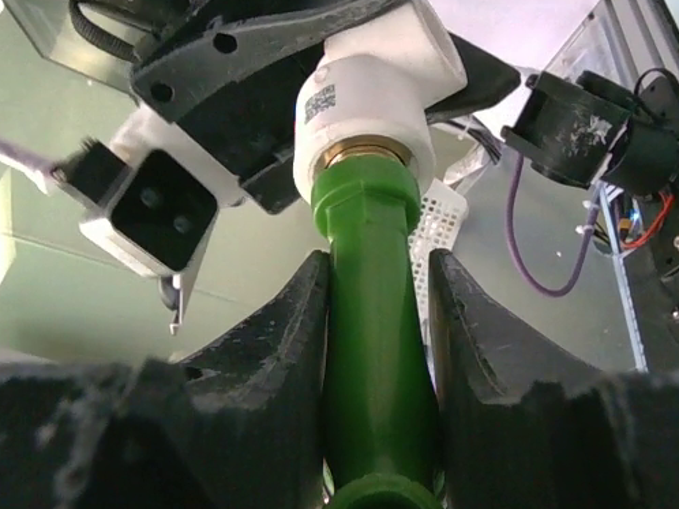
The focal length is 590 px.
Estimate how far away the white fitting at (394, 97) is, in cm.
18.2
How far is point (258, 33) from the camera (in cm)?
18.7
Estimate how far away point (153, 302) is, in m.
1.705
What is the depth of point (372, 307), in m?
0.117
